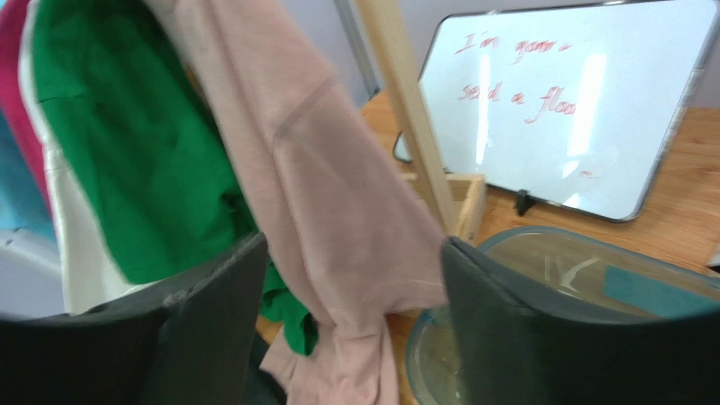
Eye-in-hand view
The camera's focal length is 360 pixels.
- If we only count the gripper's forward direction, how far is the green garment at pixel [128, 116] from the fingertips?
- 17.2 centimetres along the approach axis.
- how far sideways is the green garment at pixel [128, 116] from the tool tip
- 19.6 centimetres to the left or so.
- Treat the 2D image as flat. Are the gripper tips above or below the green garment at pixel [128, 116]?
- The gripper tips appear below the green garment at pixel [128, 116] in the 2D image.
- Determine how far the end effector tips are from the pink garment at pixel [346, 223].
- 19.0 centimetres, roughly.
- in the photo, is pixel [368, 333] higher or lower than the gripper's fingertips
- In the photo, pixel [368, 333] appears lower than the gripper's fingertips.
